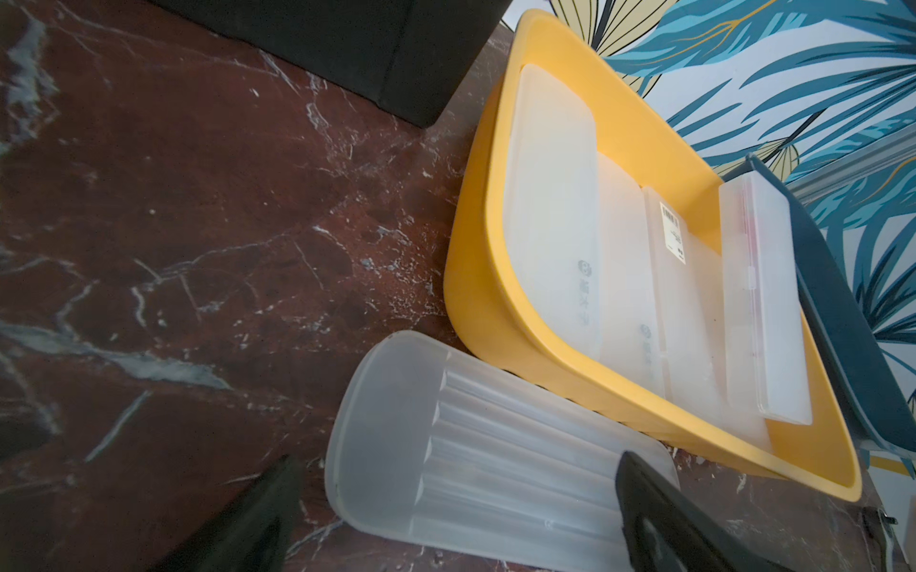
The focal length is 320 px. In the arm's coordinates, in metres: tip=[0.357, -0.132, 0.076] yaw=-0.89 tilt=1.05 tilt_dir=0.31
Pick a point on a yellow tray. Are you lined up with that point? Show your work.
Yellow tray: at (497, 322)
Going straight down, the gripper lands at: (397, 463)
Offset right in the image ~ 0.024 m
Offset up in the image ~ 0.049 m
Image right, in the arm's axes = (cos(yaw), sin(yaw)) = (cos(-0.89), sin(-0.89)) = (0.629, -0.777)
Image up, in the arm's axes = (-sin(yaw), cos(yaw)) = (0.777, 0.629)
Move = offset right * image right + offset up * image up = 0.024 * (0.629, -0.777) + 0.049 * (0.777, 0.629) = (0.053, 0.012) m
Target = tip + move = (0.357, -0.132) + (0.053, 0.012) = (0.410, -0.120) m
Distance to move = sqrt(0.053**2 + 0.012**2) = 0.054 m
Lined up (within 0.02 m)? 0.054 >= 0.02, so no
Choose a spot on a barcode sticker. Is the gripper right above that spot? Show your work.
Barcode sticker: at (669, 221)
Going straight down, the gripper lands at: (397, 463)
Offset right in the image ~ 0.253 m
Offset up in the image ~ 0.195 m
Image right, in the arm's axes = (cos(yaw), sin(yaw)) = (cos(-0.89), sin(-0.89)) = (0.629, -0.777)
Image up, in the arm's axes = (-sin(yaw), cos(yaw)) = (0.777, 0.629)
Move = offset right * image right + offset up * image up = 0.253 * (0.629, -0.777) + 0.195 * (0.777, 0.629) = (0.311, -0.074) m
Target = tip + move = (0.357, -0.132) + (0.311, -0.074) = (0.668, -0.206) m
Distance to move = sqrt(0.311**2 + (-0.074)**2) = 0.320 m
Lined up (within 0.02 m)? 0.320 >= 0.02, so no
